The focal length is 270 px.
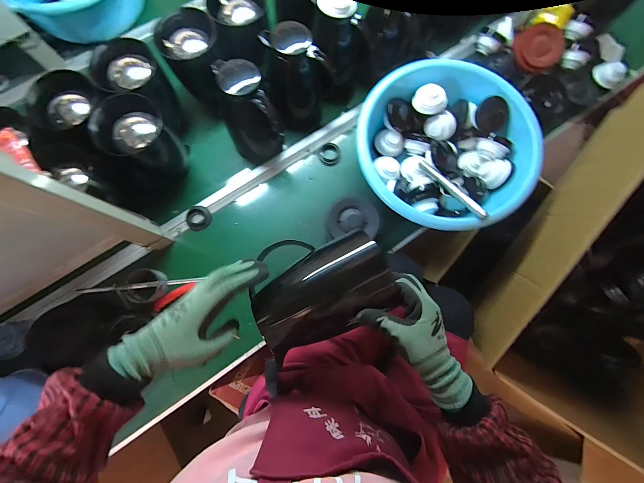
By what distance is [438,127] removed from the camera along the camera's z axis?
26.11 inches

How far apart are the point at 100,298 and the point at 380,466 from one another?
64.5 centimetres

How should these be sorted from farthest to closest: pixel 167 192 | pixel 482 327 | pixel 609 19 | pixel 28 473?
1. pixel 609 19
2. pixel 167 192
3. pixel 482 327
4. pixel 28 473

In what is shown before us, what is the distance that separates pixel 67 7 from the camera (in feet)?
2.221

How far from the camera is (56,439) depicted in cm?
26.7

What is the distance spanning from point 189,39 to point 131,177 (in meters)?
0.329

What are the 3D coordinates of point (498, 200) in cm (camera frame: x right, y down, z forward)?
(38.8, -9.1, 60.1)

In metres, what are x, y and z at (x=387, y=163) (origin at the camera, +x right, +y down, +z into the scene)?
(0.160, -0.191, 0.674)

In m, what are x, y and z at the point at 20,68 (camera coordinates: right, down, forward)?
(-0.802, -0.460, 0.730)

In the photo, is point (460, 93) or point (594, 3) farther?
point (594, 3)

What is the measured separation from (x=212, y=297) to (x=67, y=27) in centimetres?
88.5

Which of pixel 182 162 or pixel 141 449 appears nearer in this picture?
pixel 182 162

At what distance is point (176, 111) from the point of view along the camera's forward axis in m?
0.673

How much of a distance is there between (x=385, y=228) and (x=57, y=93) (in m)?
0.758

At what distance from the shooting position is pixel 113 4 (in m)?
0.726

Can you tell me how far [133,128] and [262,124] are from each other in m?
0.261

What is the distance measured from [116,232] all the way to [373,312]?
21.63 inches

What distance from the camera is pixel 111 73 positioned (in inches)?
22.28

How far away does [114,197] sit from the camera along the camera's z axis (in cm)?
62.2

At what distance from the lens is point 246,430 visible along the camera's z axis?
0.312 meters

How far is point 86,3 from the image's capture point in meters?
0.689

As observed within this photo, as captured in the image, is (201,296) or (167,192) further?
(167,192)

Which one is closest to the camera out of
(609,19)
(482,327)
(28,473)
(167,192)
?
(28,473)
